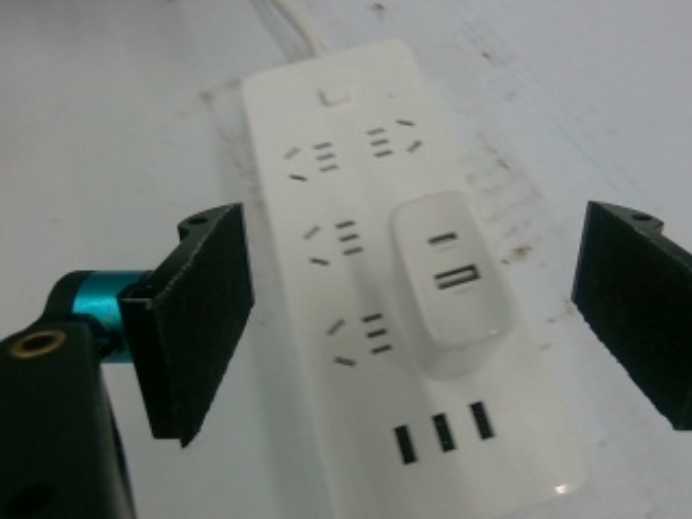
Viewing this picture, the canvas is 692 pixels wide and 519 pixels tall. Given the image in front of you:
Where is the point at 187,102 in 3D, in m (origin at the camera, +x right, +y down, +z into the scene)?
(-0.091, -0.090, 0.275)

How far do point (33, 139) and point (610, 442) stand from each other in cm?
33.0

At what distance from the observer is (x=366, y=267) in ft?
0.620

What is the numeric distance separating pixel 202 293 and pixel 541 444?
0.415 ft

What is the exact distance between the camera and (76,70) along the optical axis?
0.296 m

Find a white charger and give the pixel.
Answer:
(453, 284)

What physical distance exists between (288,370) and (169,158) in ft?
0.445

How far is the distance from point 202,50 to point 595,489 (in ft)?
1.002

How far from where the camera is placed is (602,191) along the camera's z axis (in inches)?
8.73

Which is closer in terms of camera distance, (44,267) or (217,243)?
(217,243)

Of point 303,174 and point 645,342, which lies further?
point 303,174

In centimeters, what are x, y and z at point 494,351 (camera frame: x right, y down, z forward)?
(5.4, 3.4, 16.9)

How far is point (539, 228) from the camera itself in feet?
0.715

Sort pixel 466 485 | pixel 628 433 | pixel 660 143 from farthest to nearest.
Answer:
pixel 660 143, pixel 628 433, pixel 466 485

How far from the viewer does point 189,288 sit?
0.277 ft

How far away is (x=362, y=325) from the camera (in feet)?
0.589

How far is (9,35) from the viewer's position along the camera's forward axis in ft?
1.034

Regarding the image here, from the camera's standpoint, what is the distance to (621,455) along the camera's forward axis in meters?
0.176
